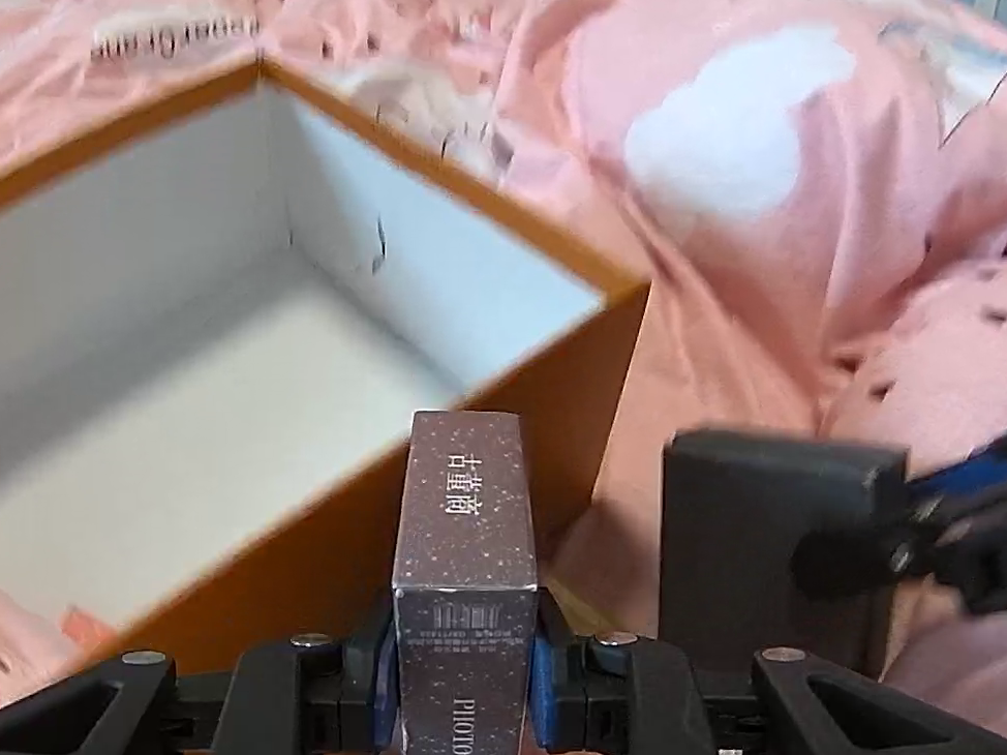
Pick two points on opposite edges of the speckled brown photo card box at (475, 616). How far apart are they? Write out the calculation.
Real size ≈ 2.3 cm
Opposite edges: (394, 616), (536, 616)
Size in pixels = 536 - 394 = 142 px
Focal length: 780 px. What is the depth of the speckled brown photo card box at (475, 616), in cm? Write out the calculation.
Depth = focal length × real size / size in pixels = 780 × 2.3 / 142 = 12.6 cm
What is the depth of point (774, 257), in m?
0.334
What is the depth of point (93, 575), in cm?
27.9
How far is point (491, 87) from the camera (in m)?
0.526
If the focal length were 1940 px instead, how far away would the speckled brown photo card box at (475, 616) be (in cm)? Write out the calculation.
Depth = focal length × real size / size in pixels = 1940 × 2.3 / 142 = 31.4 cm
